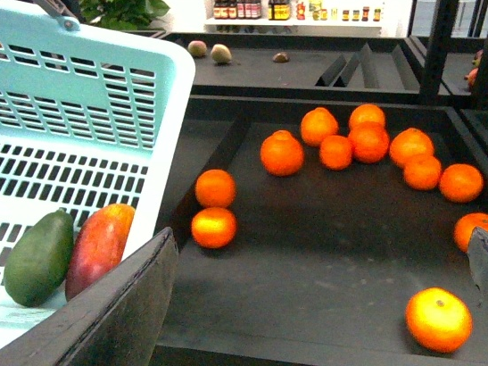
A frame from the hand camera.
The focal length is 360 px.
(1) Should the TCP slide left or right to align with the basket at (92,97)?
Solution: Left.
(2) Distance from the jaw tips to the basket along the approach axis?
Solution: 31.6 cm.
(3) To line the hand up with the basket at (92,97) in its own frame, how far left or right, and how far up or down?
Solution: Left by 23.4 cm, down by 7.8 cm.
